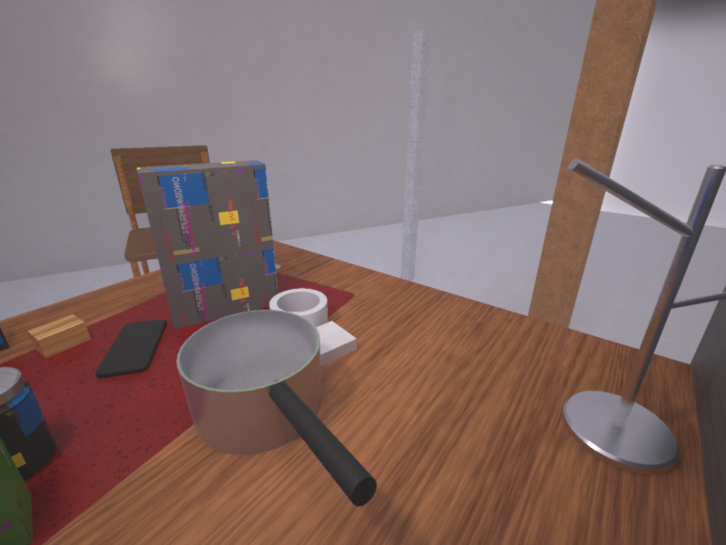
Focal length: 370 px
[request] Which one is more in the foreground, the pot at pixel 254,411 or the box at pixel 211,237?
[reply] The pot
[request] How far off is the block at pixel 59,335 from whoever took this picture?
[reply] Approximately 23.4 inches
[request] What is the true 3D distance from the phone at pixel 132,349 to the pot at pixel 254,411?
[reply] Approximately 12.6 inches
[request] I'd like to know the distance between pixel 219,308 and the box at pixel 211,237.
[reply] Approximately 5.4 inches
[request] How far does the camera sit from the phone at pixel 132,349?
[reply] Approximately 23.5 inches
